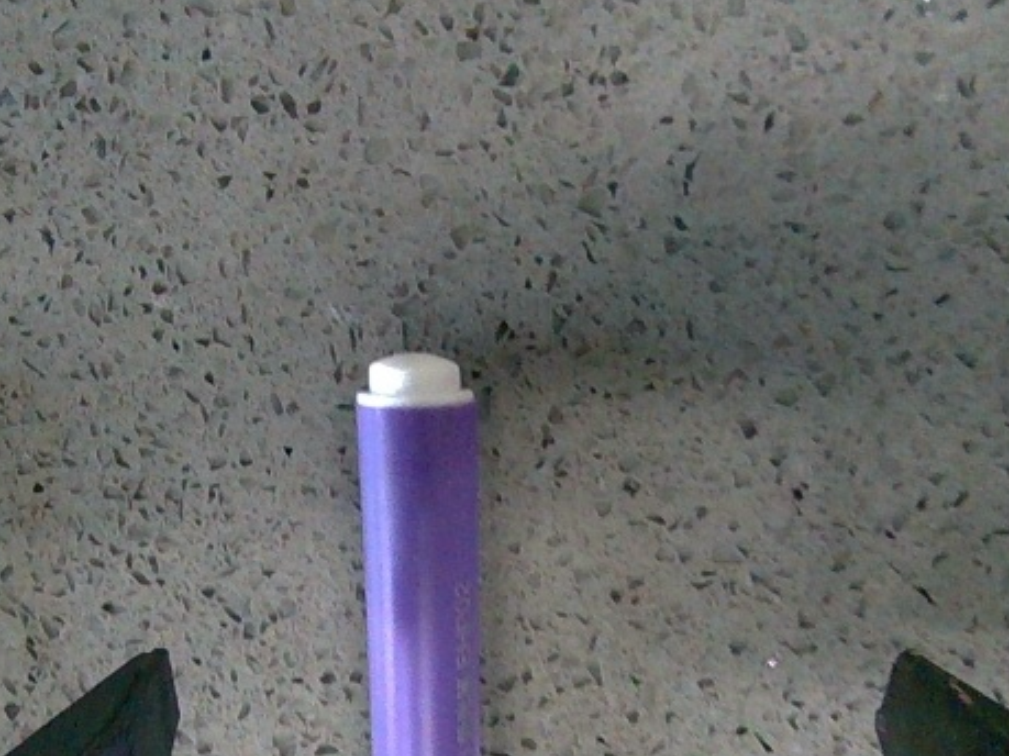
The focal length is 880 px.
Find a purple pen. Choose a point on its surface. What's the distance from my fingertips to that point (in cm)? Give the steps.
Where the fingertips would meet: at (513, 687), depth ≈ 10.2 cm
Purple pen: at (416, 407), depth ≈ 11.3 cm
Forward = object depth - fingertip depth = 11.3 - 10.2 = 1.1 cm
Right of the fingertips ≈ -1.1 cm
Down from the fingertips ≈ -3.4 cm
Total distance = √(forward² + right² + down²) = √(1.1² + (-1.1)² + (-3.4)²) = 3.7 cm
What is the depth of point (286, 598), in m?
0.134
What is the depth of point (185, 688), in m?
0.139
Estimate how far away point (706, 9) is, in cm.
11.1
